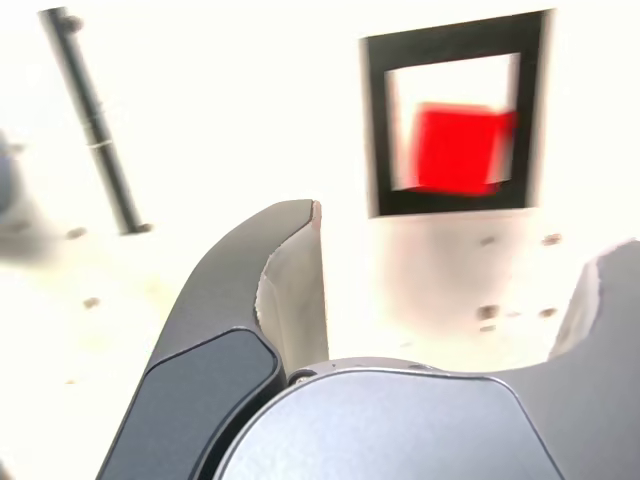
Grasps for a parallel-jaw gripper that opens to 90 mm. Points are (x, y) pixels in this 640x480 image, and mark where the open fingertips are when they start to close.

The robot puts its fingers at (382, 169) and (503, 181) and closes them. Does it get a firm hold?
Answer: Yes

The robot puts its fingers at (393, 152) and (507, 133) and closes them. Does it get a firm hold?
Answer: Yes

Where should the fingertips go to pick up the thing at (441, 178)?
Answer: [[392, 139], [504, 144]]

